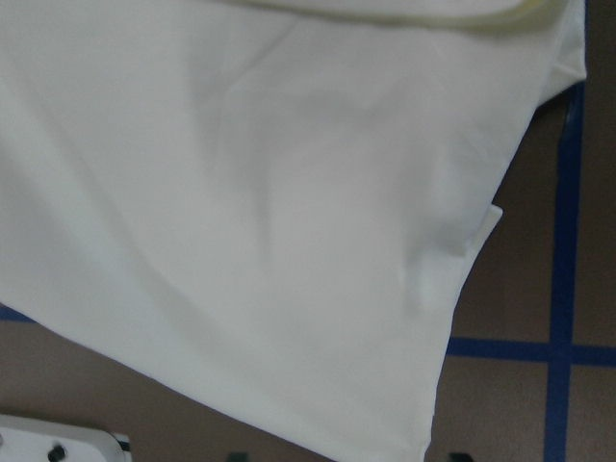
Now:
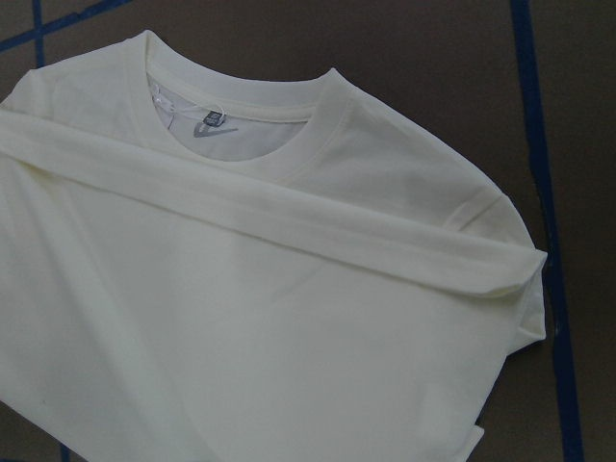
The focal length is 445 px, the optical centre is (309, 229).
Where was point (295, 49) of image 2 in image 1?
out of view
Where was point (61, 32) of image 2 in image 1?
out of view
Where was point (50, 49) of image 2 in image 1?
out of view
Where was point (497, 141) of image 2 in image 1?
out of view
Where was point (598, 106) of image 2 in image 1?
out of view
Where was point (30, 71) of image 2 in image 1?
out of view
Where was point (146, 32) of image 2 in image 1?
out of view
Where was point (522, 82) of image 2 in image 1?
out of view
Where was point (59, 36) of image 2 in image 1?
out of view
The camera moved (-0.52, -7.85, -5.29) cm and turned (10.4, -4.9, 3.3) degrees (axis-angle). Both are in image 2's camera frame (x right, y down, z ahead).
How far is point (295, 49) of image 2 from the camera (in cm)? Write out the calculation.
Same point in image 1: out of view, so can't triangulate
Estimated depth ~ 31.3 cm
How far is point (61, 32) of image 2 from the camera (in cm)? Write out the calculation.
Same point in image 1: out of view, so can't triangulate
Estimated depth ~ 38.9 cm
